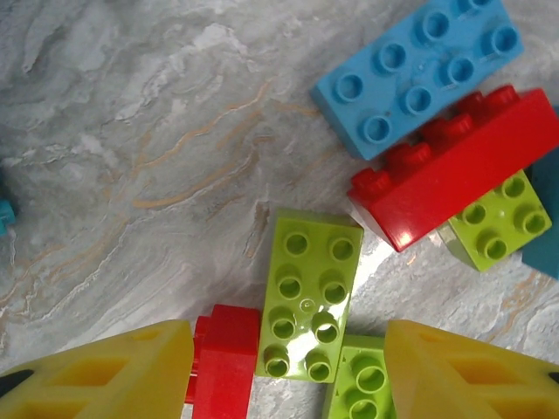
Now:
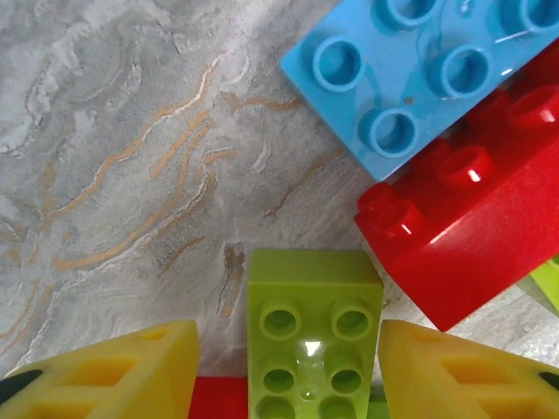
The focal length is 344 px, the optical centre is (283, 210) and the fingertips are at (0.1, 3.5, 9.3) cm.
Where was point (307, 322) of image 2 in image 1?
[314, 246]
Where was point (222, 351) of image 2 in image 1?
[241, 285]
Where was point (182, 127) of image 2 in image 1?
[243, 118]
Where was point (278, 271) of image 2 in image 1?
[296, 216]
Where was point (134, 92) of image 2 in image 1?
[215, 91]
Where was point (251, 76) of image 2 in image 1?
[292, 92]
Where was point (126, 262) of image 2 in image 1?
[185, 207]
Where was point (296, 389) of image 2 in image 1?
[299, 301]
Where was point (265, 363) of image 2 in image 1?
[282, 275]
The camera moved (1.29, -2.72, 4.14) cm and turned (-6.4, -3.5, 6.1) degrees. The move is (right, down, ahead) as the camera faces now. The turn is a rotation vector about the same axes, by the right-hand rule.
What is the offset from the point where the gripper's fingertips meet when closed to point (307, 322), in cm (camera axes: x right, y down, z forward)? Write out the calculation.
Same point in image 1: (314, 246)
Lens distortion: small
Corrected for the turn = (314, 246) rotated by (6.4, 3.5, -6.1) degrees = (337, 203)
Disparity in y = 203 - 322 = -119 px
Pixels from centre = 203 - 210 = -7 px
Depth = (focal length × move down - pixels from centre × move ahead) / disparity = (344 × (-2.72) - (-7) × 4.14) / (-119) = (-935.68 - (-28.98)) / (-119) = -906.7 / (-119) = 7.6 cm
Right of the camera = (x - centre x) × depth / focal length = (307 - 283) × 7.6 / 344 = 0.5 cm
Down from the camera = (y - centre y) × depth / focal length = (322 - 210) × 7.6 / 344 = 2.5 cm
Offset = (right, down, depth) - fingertips = (0.5, 2.5, 7.6) - (0.1, 3.5, 9.3) = (0.4, -1.0, -1.7) cm
Between the fingers? maybe
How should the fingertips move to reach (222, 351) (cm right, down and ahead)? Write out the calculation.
Same point in image 1: (241, 285)
Lens distortion: small
Corrected for the turn = (241, 285) rotated by (6.4, 3.5, -6.1) degrees = (269, 248)
Disparity in y = 248 - 351 = -103 px
Pixels from centre = 248 - 210 = 38 px
Depth = (focal length × move down - pixels from centre × move ahead) / disparity = (344 × (-2.72) - 38 × 4.14) / (-103) = (-935.68 - 157.32) / (-103) = -1093 / (-103) = 10.6 cm
Right of the camera = (x - centre x) × depth / focal length = (222 - 283) × 10.6 / 344 = -1.9 cm
Down from the camera = (y - centre y) × depth / focal length = (351 - 210) × 10.6 / 344 = 4.3 cm
Offset = (right, down, depth) - fingertips = (-1.9, 4.3, 10.6) - (0.1, 3.5, 9.3) = (-2.0, 0.8, 1.3) cm
Between the fingers? maybe
